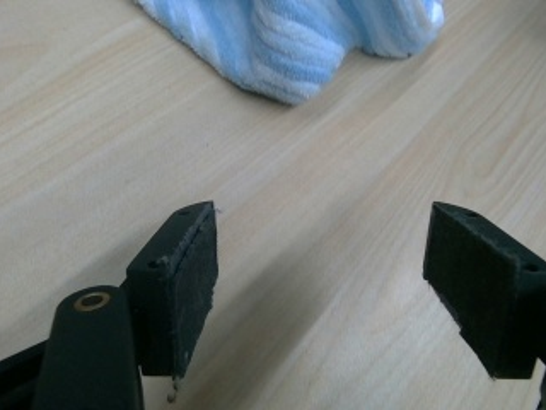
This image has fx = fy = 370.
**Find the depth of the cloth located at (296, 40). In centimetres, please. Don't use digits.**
fourteen centimetres

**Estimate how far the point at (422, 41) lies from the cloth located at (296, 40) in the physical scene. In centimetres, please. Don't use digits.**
eight centimetres

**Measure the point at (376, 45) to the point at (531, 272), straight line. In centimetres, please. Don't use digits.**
fourteen centimetres

